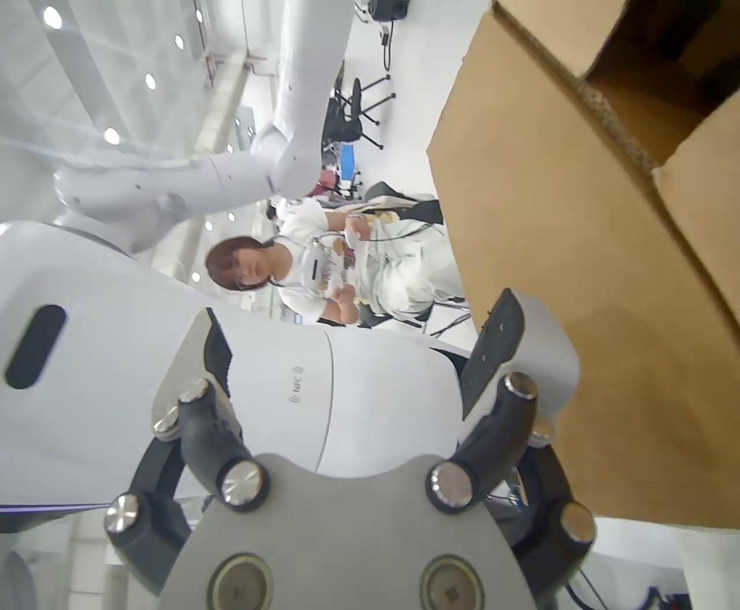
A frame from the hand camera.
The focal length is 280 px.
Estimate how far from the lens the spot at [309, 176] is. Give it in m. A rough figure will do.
0.5 metres
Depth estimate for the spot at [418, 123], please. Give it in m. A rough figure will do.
2.1 metres
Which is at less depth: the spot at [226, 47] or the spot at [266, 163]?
The spot at [266, 163]
